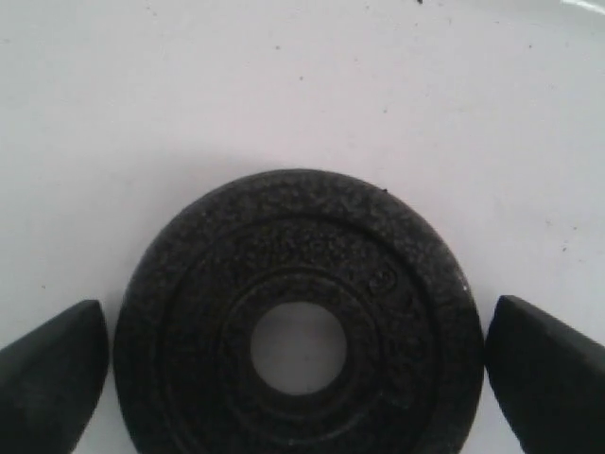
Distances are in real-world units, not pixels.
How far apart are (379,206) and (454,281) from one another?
2.4 centimetres

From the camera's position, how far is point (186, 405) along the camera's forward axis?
0.107 meters

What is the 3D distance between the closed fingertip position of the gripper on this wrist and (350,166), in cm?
4.5

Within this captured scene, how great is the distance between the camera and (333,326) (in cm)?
12.0

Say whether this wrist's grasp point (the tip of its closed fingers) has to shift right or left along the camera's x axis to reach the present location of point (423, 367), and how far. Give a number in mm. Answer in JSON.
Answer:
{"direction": "right", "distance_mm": 29}

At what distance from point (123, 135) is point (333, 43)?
61 millimetres

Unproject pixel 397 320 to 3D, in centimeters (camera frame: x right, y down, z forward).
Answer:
(2.3, 2.7, 11.0)

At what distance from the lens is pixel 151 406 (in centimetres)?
10.5

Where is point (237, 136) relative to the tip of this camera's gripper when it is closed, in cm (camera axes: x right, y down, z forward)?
(-1.6, -5.0, 0.3)

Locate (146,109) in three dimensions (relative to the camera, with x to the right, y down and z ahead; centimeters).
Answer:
(-4.1, -2.6, 12.4)

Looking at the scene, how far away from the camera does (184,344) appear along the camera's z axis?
0.108 meters

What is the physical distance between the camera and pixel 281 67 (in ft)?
0.405

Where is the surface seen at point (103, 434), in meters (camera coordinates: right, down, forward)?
(-0.051, 0.058, 0.121)

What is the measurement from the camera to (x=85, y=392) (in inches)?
4.25

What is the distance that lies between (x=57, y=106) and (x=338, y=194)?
7.9 cm

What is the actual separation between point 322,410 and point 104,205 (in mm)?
75

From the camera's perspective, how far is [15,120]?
12.4 centimetres

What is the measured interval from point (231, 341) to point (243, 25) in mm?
81

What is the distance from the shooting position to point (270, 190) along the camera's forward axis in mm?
108

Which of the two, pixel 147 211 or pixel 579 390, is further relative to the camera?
pixel 147 211

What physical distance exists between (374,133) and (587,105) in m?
0.055

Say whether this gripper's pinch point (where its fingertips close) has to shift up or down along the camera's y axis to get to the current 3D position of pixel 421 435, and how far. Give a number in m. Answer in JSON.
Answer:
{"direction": "down", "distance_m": 0.020}

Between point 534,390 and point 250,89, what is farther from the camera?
point 250,89

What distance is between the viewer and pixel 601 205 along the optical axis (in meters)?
0.121
